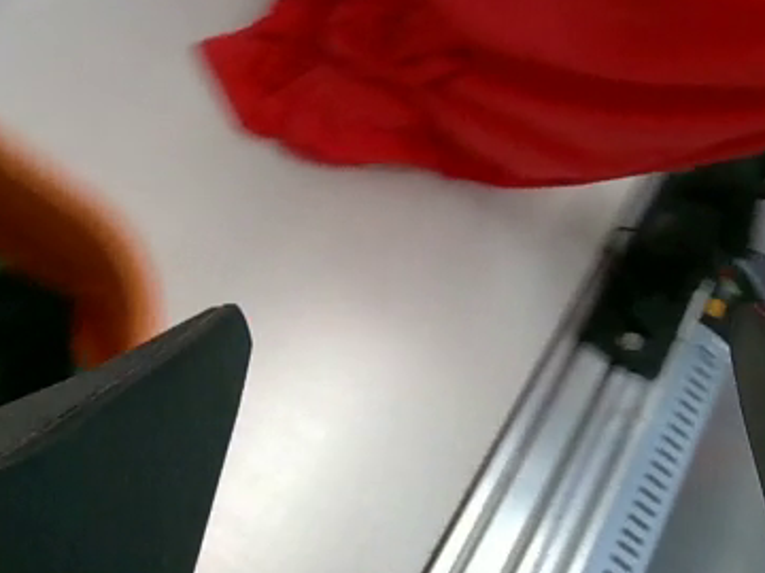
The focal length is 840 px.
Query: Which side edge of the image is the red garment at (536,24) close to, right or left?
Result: Right.
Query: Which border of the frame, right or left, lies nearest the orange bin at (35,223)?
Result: Left.
